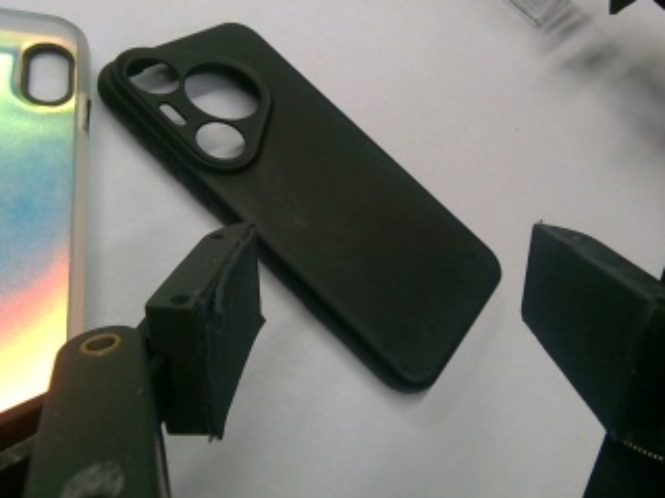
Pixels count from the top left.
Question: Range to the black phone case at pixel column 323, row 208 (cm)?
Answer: It's about 16.9cm away.

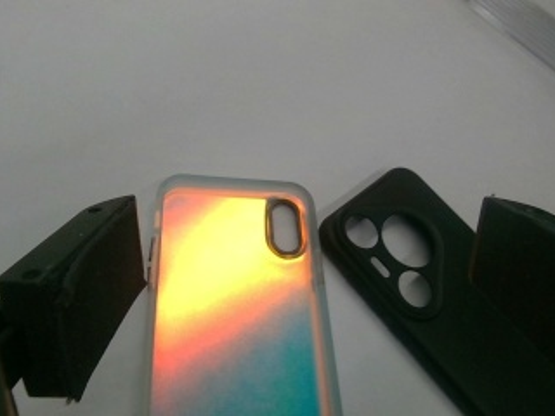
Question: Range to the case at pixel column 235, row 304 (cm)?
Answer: It's about 16.0cm away.

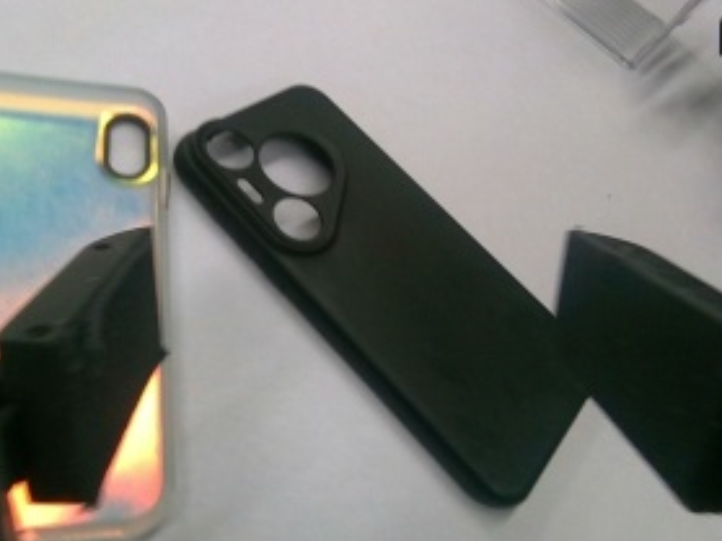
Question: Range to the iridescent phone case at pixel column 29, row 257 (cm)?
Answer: It's about 16.0cm away.

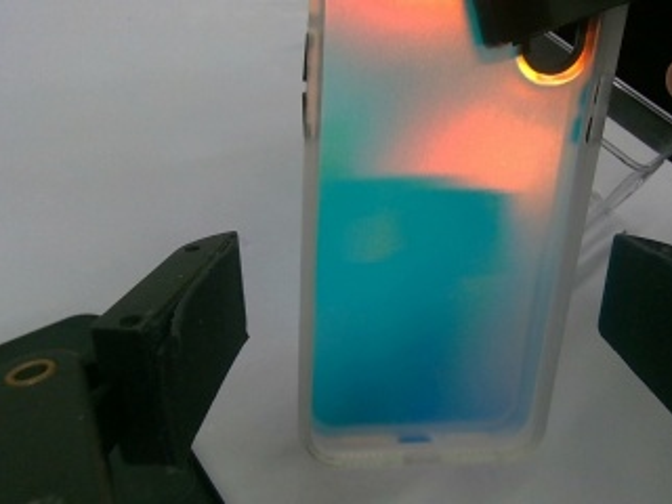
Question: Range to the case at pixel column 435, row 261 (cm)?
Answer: It's about 12.0cm away.

